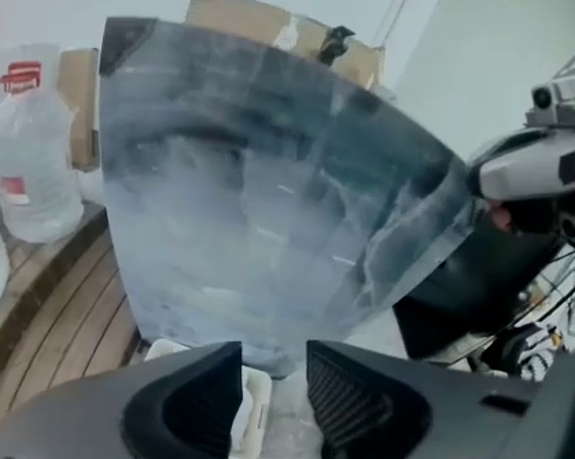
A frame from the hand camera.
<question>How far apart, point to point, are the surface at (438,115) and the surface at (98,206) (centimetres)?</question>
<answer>Around 154.8 centimetres, point to point.</answer>
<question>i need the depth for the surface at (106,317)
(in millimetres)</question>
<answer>491 millimetres.</answer>
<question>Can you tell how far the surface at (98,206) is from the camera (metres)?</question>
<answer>I'd say 0.664 metres.</answer>
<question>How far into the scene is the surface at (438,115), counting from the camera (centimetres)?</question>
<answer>78.3 centimetres or so.</answer>
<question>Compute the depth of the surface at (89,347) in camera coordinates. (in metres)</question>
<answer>It's about 0.408 metres away.</answer>
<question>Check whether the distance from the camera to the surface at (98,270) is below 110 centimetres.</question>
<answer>yes</answer>
